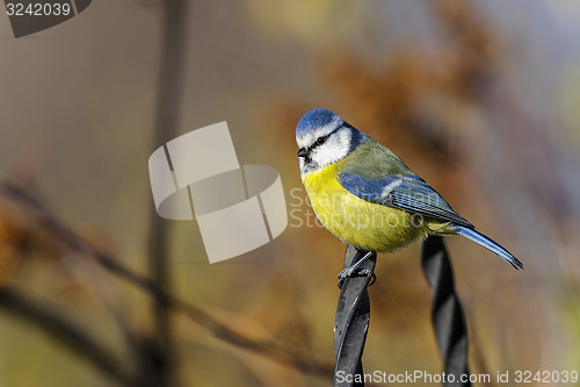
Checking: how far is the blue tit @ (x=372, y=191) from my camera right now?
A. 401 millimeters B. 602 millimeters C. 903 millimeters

A. 401 millimeters

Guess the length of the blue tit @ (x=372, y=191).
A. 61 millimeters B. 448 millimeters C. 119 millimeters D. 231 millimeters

C. 119 millimeters

